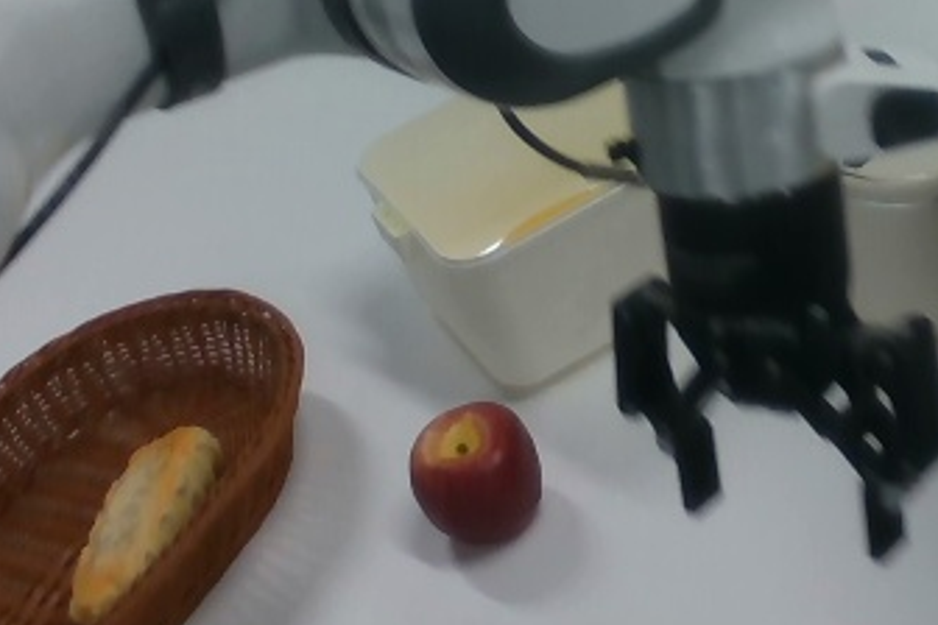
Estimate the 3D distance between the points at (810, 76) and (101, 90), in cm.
25.2
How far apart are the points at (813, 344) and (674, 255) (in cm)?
6.5
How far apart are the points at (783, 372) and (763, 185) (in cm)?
8.7
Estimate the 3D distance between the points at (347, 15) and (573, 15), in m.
0.10
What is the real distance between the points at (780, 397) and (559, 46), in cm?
20.5
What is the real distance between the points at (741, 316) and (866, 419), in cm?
7.3
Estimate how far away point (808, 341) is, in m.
0.66
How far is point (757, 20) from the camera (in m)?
0.61
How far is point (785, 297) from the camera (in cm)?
64.3
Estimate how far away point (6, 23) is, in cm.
54.8
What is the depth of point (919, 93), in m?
0.64
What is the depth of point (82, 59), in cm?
58.5
